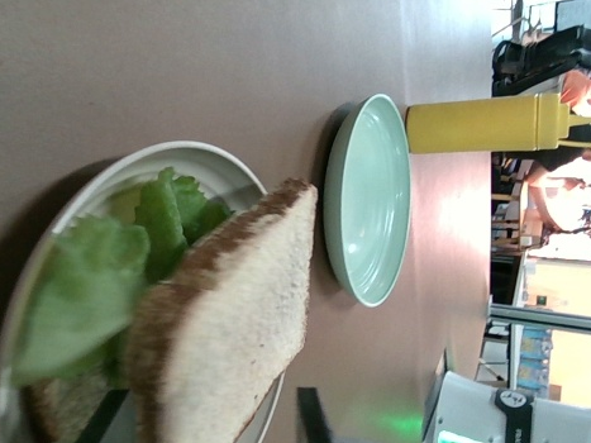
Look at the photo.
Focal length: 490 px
Compare the crinkled green lettuce leaf @ (91, 286) and the beige plate @ (218, 161): which is nearer the fingertips?
(A) the crinkled green lettuce leaf
(B) the beige plate
A
